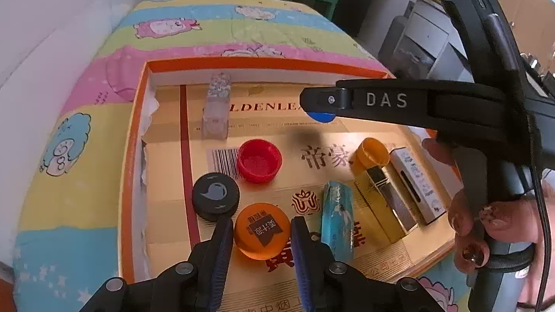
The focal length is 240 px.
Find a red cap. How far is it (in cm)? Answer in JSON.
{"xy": [259, 161], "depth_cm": 16.9}
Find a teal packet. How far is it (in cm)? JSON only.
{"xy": [338, 219], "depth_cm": 14.3}
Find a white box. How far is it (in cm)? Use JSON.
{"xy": [415, 184], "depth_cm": 18.1}
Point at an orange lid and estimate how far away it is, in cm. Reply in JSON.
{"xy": [262, 236], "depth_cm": 11.6}
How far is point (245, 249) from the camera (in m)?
0.115
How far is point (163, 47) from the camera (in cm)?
28.4
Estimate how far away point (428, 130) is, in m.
0.230
